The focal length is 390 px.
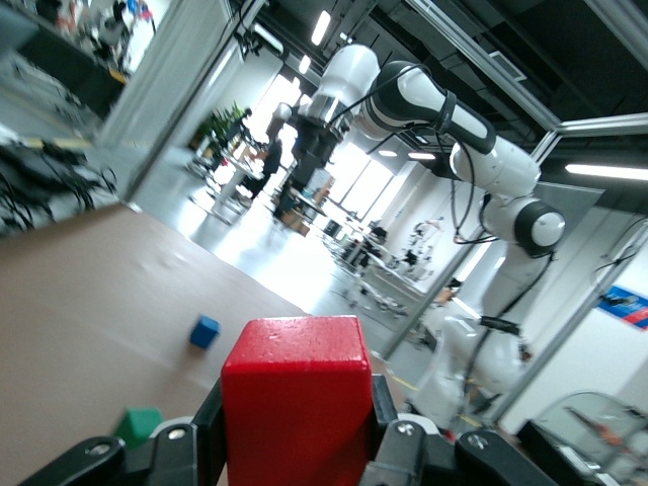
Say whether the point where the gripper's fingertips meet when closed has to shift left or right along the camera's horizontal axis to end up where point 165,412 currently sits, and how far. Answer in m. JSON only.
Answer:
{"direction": "left", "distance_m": 0.263}

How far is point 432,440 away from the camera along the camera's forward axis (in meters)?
0.11

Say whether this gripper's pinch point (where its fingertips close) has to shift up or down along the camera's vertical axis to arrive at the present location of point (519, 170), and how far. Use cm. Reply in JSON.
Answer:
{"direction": "up", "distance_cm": 22.1}

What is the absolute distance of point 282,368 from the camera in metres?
0.13

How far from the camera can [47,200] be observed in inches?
40.35

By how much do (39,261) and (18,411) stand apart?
40.3 centimetres

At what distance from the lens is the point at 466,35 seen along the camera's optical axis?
52.83 inches

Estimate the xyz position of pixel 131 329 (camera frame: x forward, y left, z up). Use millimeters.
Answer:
(797, 401, -168)

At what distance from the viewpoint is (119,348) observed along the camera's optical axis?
72.7cm

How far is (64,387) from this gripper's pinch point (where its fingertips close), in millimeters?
581

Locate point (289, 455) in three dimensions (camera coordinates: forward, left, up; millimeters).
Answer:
(129, 13, -69)

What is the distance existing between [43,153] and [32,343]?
0.79 metres

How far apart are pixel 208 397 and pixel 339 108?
24.13 inches

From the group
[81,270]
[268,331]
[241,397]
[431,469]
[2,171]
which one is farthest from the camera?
[2,171]

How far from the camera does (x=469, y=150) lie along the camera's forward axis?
0.75 metres

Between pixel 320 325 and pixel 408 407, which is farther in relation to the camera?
pixel 408 407

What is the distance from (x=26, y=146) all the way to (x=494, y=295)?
1.35m

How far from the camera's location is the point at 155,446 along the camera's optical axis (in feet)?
0.36

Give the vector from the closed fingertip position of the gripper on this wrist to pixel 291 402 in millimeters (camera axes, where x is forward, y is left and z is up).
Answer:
(-37, 1, 12)

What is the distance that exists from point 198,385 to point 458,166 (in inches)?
27.05

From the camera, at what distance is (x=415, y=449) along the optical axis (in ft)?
0.35

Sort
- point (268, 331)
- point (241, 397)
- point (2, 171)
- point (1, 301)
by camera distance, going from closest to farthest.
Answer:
point (241, 397)
point (268, 331)
point (1, 301)
point (2, 171)

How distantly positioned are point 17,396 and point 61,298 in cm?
26.6

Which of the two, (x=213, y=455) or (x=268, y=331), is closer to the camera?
(x=213, y=455)

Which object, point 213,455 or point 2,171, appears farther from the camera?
point 2,171

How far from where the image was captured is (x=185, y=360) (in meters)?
0.82

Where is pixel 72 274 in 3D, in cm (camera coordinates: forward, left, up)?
(83.5, 54.7, -5.9)
